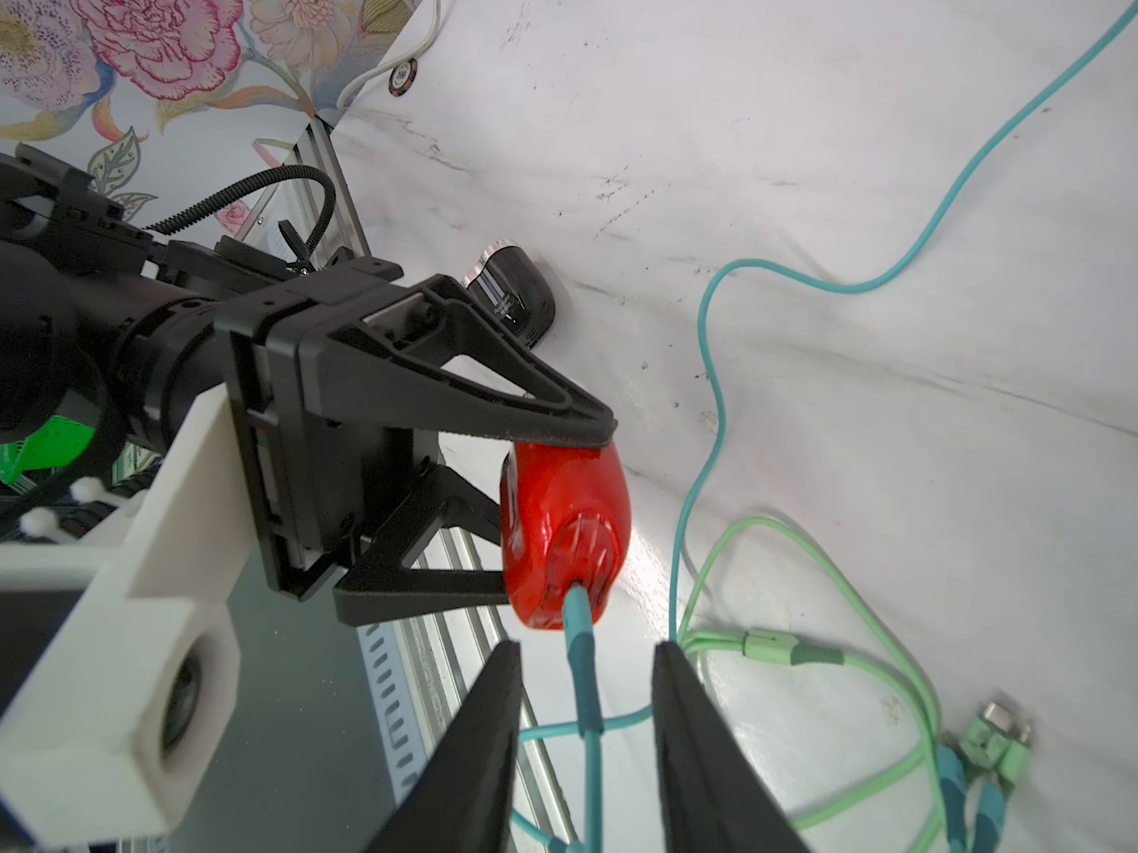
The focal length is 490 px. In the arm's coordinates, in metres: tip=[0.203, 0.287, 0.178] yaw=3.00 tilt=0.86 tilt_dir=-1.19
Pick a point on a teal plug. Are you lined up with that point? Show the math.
Teal plug: at (578, 631)
Where the gripper would land, going straight down: (763, 596)
Offset right in the picture ≈ -0.015 m
Offset up in the picture ≈ 0.004 m
Picture right, in the arm's axes = (cos(yaw), sin(yaw)) = (cos(3.00), sin(3.00)) = (-0.990, 0.141)
Picture up, in the arm's axes = (-sin(yaw), cos(yaw)) = (-0.141, -0.990)
Move = offset right × picture right + offset up × picture up = -0.015 × (-0.990, 0.141) + 0.004 × (-0.141, -0.990) = (0.014, -0.006) m
New position = tip + move = (0.203, 0.287) + (0.014, -0.006) = (0.217, 0.281) m
Distance to move = √(0.014² + (-0.006)²) = 0.015 m
Lined up (within 0.02 m)? 0.015 < 0.02, so yes
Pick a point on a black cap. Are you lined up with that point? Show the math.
Black cap: at (516, 294)
Where the gripper would land, going straight down: (763, 596)
Offset right in the picture ≈ -0.133 m
Offset up in the picture ≈ 0.168 m
Picture right, in the arm's axes = (cos(yaw), sin(yaw)) = (cos(3.00), sin(3.00)) = (-0.990, 0.141)
Picture up, in the arm's axes = (-sin(yaw), cos(yaw)) = (-0.141, -0.990)
Move = offset right × picture right + offset up × picture up = -0.133 × (-0.990, 0.141) + 0.168 × (-0.141, -0.990) = (0.108, -0.185) m
New position = tip + move = (0.203, 0.287) + (0.108, -0.185) = (0.311, 0.102) m
Distance to move = √(0.108² + (-0.185)²) = 0.214 m
Lined up (within 0.02 m)? 0.214 ≥ 0.02, so no
